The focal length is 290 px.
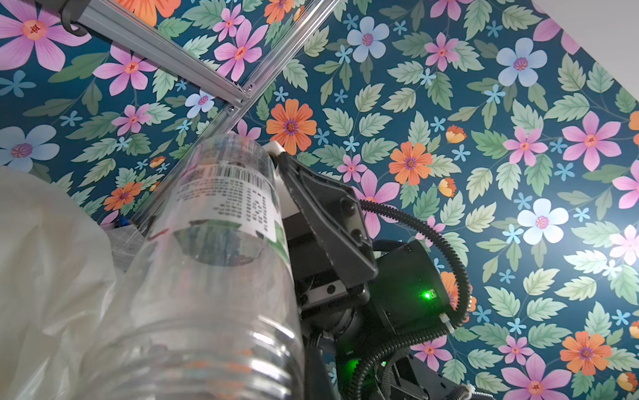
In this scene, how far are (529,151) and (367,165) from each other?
318 mm

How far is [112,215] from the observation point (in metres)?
0.628

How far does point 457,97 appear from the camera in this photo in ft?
2.006

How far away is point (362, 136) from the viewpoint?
0.648m

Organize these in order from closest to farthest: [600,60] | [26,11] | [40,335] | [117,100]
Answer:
[40,335] < [26,11] < [117,100] < [600,60]

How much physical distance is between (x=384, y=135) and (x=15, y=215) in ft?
1.934

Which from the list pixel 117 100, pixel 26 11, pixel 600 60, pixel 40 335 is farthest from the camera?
pixel 600 60

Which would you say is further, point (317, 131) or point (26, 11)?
point (317, 131)

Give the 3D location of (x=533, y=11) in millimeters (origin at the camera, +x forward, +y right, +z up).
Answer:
(576, 403, 334)

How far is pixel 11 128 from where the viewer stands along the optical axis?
0.328 m

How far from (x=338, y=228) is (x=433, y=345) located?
65.3cm

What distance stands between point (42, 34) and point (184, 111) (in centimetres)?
27.0

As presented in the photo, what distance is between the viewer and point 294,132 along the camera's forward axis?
66.8 centimetres

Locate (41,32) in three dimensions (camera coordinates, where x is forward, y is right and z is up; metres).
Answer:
(0.279, -0.286, 0.162)

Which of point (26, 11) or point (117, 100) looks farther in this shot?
point (117, 100)

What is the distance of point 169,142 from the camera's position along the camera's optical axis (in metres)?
0.592

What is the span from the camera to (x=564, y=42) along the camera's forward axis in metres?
0.577

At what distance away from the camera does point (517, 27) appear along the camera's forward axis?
58.3cm

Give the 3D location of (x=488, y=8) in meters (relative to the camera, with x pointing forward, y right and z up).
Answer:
(0.585, 0.326, 0.349)

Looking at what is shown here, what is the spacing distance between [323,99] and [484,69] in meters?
0.326

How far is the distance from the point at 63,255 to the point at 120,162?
390 millimetres

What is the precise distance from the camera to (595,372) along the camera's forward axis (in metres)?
0.639
